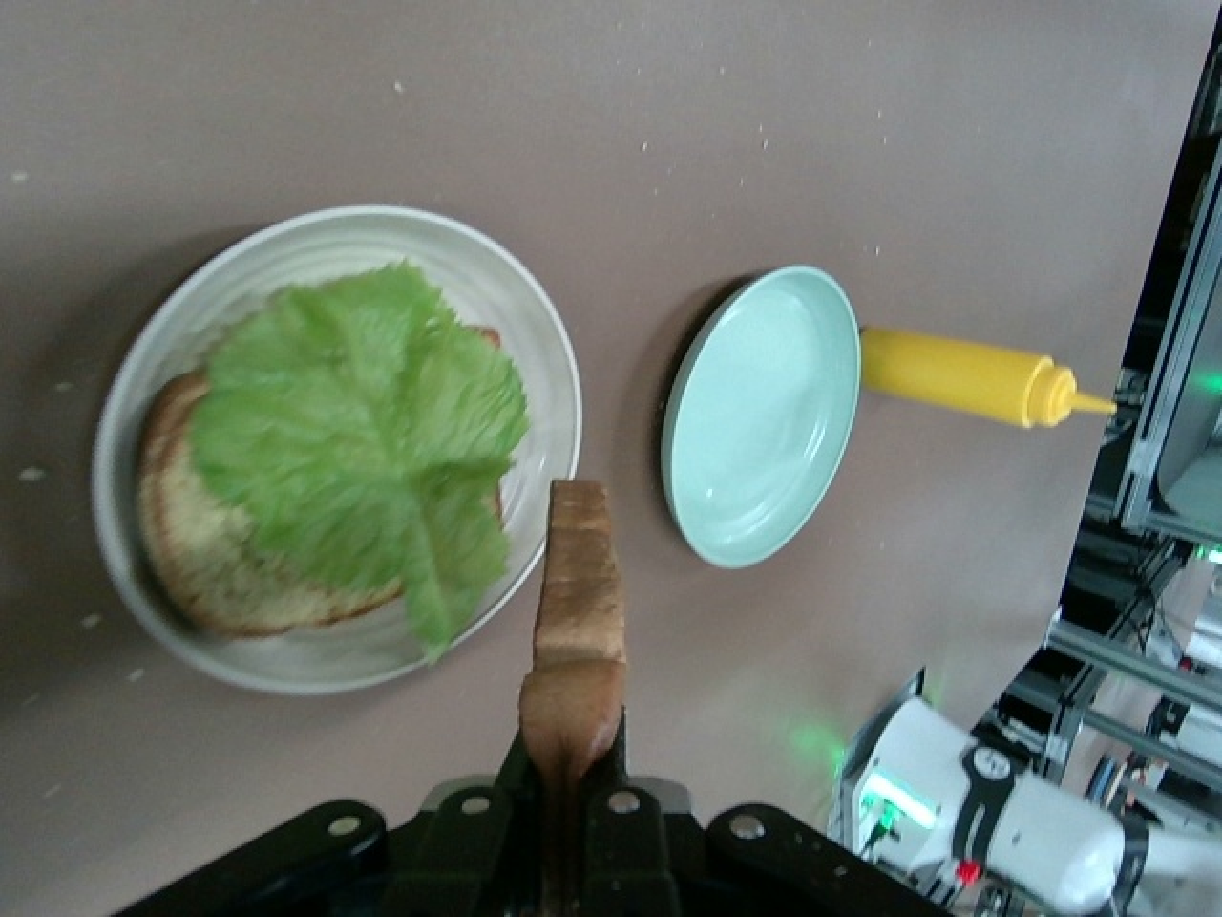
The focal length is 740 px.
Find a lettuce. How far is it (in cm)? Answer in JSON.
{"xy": [358, 421], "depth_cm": 29.0}
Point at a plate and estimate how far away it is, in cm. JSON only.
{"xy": [760, 409], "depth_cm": 51.2}
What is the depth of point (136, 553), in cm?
25.1
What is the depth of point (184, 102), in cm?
23.9
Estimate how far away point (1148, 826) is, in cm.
75.3
